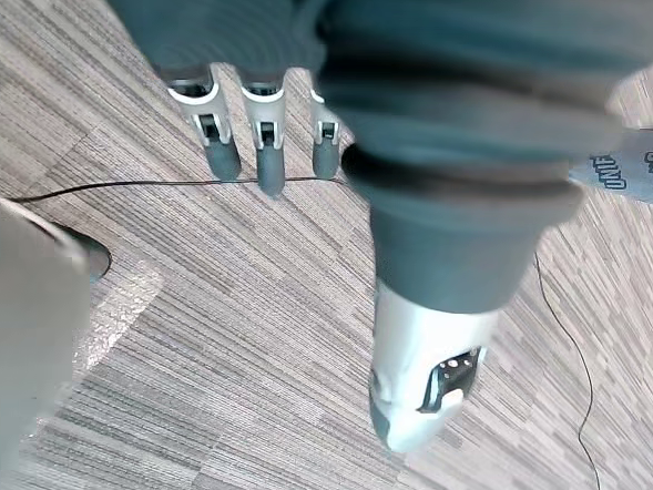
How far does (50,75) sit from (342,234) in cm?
54.8

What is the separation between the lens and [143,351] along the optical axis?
22.01 inches

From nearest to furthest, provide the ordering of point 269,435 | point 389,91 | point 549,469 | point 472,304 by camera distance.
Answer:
1. point 389,91
2. point 472,304
3. point 269,435
4. point 549,469

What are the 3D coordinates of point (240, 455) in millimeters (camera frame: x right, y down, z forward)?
(-166, 403, 645)

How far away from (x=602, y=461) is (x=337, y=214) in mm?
1737

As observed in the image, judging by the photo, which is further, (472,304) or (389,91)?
(472,304)

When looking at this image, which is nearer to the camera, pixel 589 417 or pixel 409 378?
pixel 409 378

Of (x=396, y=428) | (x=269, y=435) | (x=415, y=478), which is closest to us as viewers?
(x=396, y=428)

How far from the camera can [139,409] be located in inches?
22.06

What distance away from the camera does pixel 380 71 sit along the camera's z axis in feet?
0.178

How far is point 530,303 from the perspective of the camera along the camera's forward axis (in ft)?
3.778

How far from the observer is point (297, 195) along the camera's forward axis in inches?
27.27

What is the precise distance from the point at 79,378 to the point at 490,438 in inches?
43.66

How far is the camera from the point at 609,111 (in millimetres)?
63

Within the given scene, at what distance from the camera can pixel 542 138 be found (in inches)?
2.26

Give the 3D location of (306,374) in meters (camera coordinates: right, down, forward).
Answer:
(-0.042, 0.273, 0.712)

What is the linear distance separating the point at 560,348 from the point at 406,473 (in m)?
0.811

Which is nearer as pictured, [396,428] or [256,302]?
[396,428]

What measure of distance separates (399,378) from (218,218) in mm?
571

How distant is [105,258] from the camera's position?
52.0 cm

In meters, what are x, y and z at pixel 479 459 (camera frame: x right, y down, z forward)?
(0.465, 0.651, 1.014)

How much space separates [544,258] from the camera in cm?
119.3

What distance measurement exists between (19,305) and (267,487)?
27.79 inches
